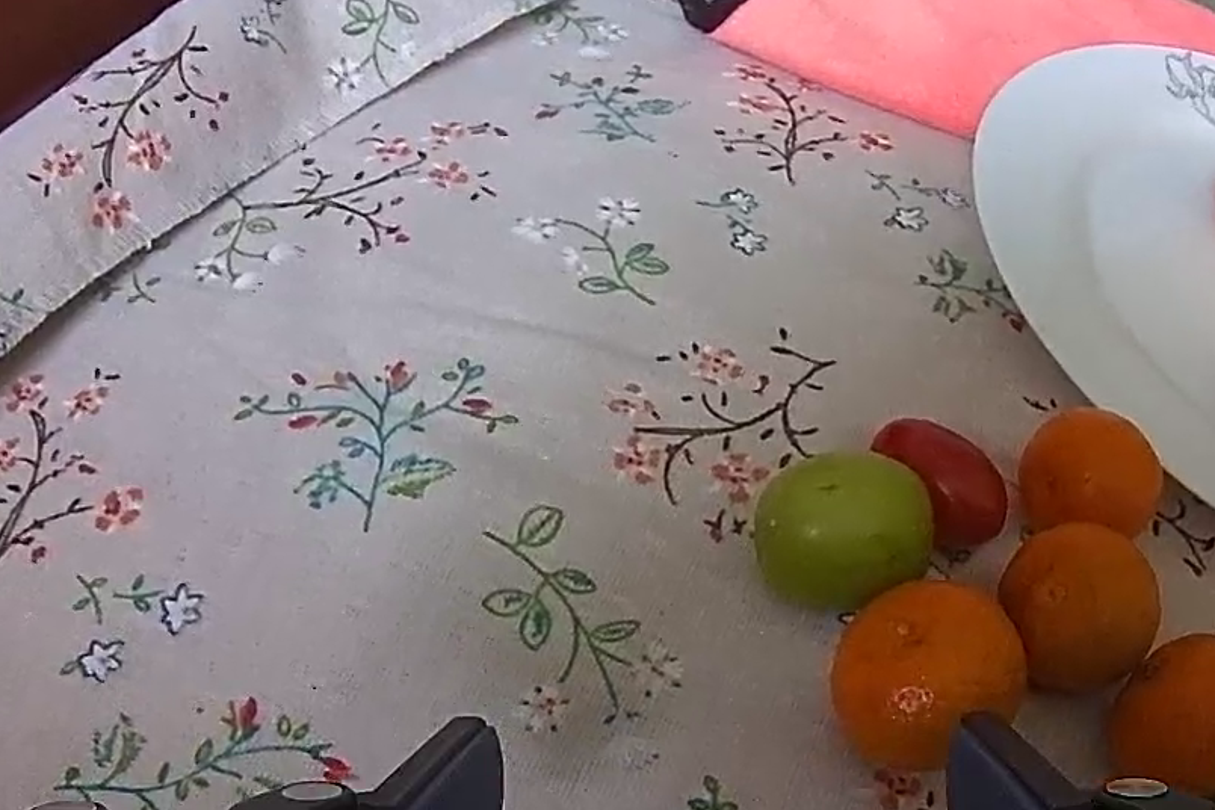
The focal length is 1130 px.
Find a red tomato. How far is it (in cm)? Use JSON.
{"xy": [967, 490], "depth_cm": 21.9}
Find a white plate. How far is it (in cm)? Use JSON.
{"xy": [1102, 162], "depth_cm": 30.7}
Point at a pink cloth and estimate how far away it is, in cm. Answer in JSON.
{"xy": [918, 12], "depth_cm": 32.8}
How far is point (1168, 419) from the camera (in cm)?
24.4
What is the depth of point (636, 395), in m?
0.241
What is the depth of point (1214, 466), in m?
0.238
